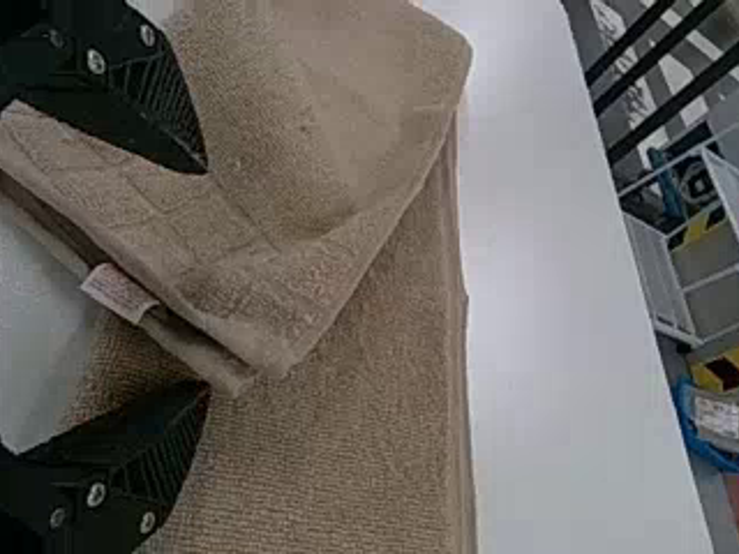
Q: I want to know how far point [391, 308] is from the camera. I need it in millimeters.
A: 258 millimeters
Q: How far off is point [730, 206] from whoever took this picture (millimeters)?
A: 1583 millimeters
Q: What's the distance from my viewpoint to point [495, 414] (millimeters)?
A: 265 millimeters
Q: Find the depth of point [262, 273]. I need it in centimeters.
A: 20.4 centimeters
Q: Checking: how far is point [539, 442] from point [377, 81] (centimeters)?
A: 24.7 centimeters
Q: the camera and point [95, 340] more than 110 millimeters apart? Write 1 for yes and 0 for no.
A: 1
